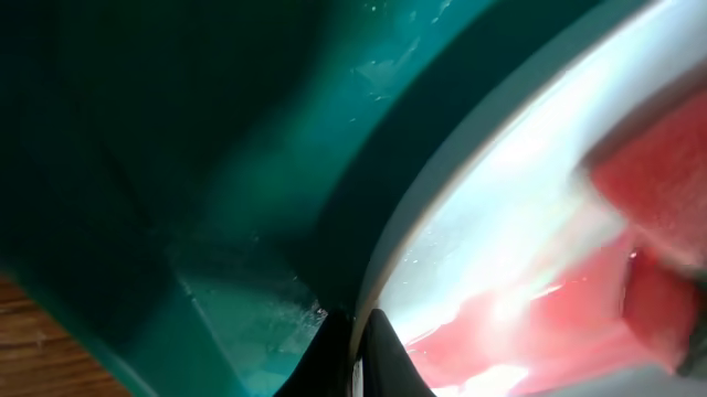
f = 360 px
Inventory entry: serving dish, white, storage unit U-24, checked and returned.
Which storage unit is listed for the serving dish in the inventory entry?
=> The entry lists storage unit U-24.
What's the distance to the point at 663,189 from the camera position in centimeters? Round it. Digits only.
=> 8
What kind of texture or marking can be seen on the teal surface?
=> It looks glossy, with small pale specks and streaks scattered over it.
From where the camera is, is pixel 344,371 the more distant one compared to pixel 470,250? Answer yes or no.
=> no
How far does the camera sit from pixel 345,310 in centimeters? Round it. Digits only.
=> 10
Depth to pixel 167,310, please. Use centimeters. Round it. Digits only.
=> 8
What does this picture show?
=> It is a blurry close-up of the curved rim of a white dish with red pieces in it, beside a shiny teal surface, with dark gripper tips at the bottom edge.
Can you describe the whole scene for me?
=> A white dish with a curved rim fills the right side, holding soft-looking red chunks and a pinkish-red patch. To its left is a glossy teal surface with dark shadows across it, and a bit of brown wood shows in the lower left corner. The dark tips of a gripper reach in from the bottom edge.
